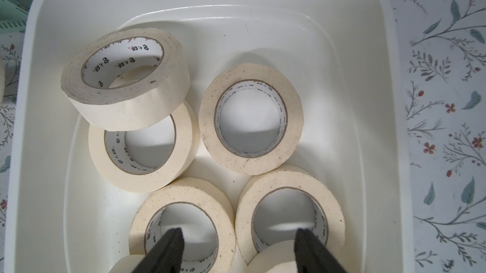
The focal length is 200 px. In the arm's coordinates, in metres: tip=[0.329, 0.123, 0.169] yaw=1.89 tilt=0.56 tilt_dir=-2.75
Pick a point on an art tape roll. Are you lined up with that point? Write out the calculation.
Art tape roll: at (246, 76)
Going straight down, the gripper lands at: (248, 187)
Error right in the picture ≈ -0.002 m
Error up in the picture ≈ 0.118 m
Picture right, in the arm's axes = (cos(yaw), sin(yaw)) = (cos(1.89), sin(1.89)) = (-0.314, 0.949)
Picture up, in the arm's axes = (-sin(yaw), cos(yaw)) = (-0.949, -0.314)
Move = error right * picture right + error up * picture up = -0.002 * (-0.314, 0.949) + 0.118 * (-0.949, -0.314) = (-0.111, -0.039) m
New position = tip + move = (0.329, 0.123) + (-0.111, -0.039) = (0.218, 0.084) m
Distance to move = sqrt((-0.111)^2 + (-0.039)^2) = 0.118 m
Lined up (within 0.02 m)? 0.118 >= 0.02, so no
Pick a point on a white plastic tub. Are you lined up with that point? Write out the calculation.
White plastic tub: at (295, 11)
Going straight down, the gripper lands at: (248, 187)
Error right in the picture ≈ 0.062 m
Error up in the picture ≈ 0.212 m
Picture right, in the arm's axes = (cos(yaw), sin(yaw)) = (cos(1.89), sin(1.89)) = (-0.314, 0.949)
Picture up, in the arm's axes = (-sin(yaw), cos(yaw)) = (-0.949, -0.314)
Move = error right * picture right + error up * picture up = 0.062 * (-0.314, 0.949) + 0.212 * (-0.949, -0.314) = (-0.221, -0.008) m
New position = tip + move = (0.329, 0.123) + (-0.221, -0.008) = (0.108, 0.115) m
Distance to move = sqrt((-0.221)^2 + (-0.008)^2) = 0.221 m
Lined up (within 0.02 m)? 0.221 >= 0.02, so no
